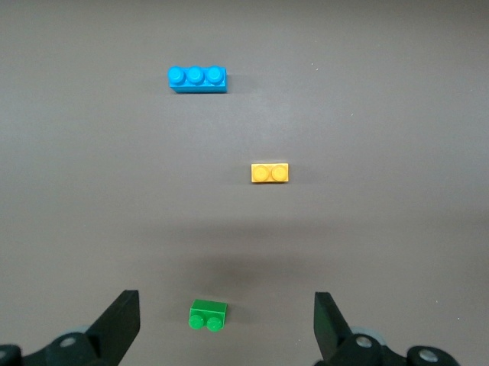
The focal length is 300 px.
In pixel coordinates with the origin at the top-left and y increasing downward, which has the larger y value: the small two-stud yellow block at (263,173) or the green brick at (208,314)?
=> the green brick
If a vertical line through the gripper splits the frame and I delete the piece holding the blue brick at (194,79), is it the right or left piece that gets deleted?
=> left
